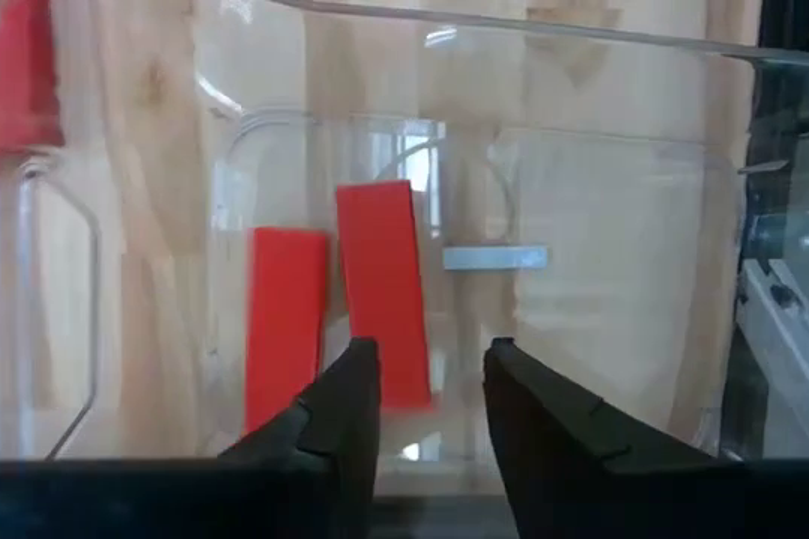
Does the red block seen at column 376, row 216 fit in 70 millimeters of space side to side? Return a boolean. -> True
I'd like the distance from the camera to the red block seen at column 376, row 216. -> 19.0 centimeters from the camera.
